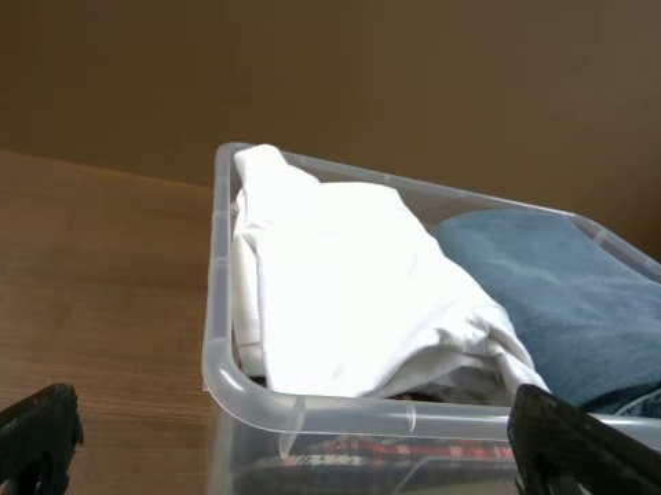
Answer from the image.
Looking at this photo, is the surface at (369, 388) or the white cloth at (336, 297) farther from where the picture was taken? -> The white cloth at (336, 297) is more distant.
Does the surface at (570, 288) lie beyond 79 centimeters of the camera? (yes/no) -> no
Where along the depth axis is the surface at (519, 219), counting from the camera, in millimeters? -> About 417 millimeters from the camera.
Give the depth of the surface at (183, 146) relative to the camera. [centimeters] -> Looks like 56.3 centimeters.
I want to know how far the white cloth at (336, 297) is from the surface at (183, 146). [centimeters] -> Roughly 41.2 centimeters.
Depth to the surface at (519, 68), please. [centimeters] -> 59.1 centimeters.
